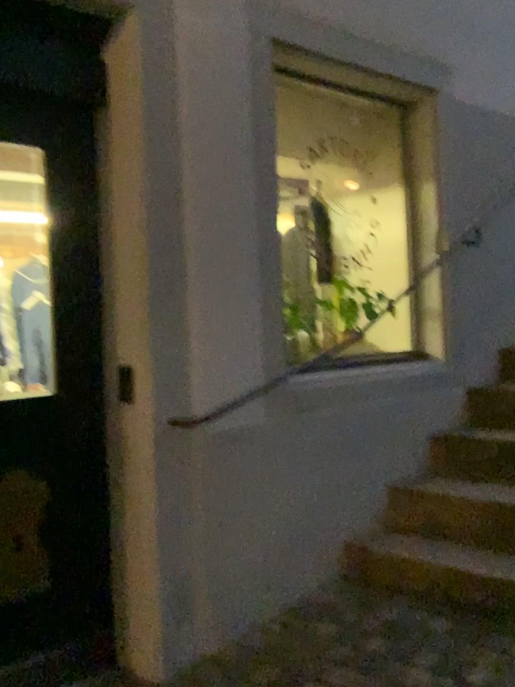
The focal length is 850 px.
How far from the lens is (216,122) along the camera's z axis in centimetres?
288

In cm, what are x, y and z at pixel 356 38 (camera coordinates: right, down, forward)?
(40, -125, 343)

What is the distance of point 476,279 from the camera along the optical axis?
13.3 ft

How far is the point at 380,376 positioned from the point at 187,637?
4.26 ft

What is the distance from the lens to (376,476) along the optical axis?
3.50m

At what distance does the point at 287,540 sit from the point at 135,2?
1895mm

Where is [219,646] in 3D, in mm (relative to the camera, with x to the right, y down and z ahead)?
(-122, 992, 2866)

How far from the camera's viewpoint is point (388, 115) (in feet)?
13.4

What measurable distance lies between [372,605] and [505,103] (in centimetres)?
262

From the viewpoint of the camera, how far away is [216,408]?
2860mm

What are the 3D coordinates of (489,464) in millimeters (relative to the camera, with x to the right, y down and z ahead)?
(973, 510, 3570)

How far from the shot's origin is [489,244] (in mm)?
4124

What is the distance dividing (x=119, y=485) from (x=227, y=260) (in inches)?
32.2

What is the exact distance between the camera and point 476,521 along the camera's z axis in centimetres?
326

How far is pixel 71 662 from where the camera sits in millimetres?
2724

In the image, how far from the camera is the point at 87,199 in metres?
2.82

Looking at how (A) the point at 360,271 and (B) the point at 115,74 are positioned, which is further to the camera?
(A) the point at 360,271

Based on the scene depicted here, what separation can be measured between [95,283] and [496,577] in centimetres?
165

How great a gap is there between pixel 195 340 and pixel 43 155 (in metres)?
0.77
